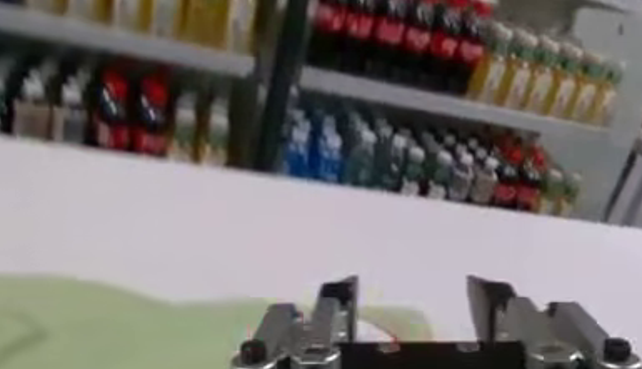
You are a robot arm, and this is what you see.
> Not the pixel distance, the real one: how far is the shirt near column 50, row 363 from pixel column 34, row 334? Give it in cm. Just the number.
2.1
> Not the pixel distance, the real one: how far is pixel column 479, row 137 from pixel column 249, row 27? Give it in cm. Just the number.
74.9
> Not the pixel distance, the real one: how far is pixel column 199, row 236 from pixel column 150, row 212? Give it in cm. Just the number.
4.2
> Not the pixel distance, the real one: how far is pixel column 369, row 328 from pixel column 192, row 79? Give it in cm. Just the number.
109.5
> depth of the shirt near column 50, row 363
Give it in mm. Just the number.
284
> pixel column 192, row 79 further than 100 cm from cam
Yes.
